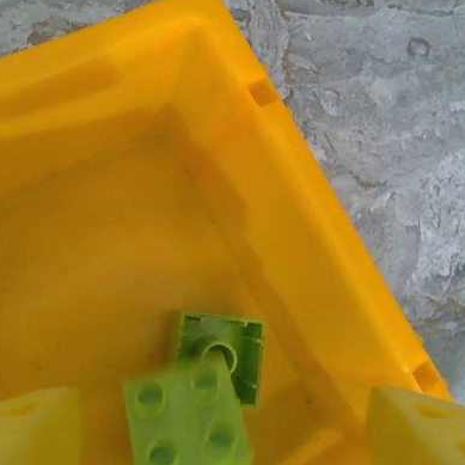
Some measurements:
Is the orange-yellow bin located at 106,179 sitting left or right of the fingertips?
left
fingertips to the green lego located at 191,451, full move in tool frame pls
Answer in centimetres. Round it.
left: 1 cm; down: 4 cm; forward: 3 cm
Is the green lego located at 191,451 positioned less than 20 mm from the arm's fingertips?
nope
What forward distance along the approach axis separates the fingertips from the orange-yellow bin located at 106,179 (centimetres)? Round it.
11 cm
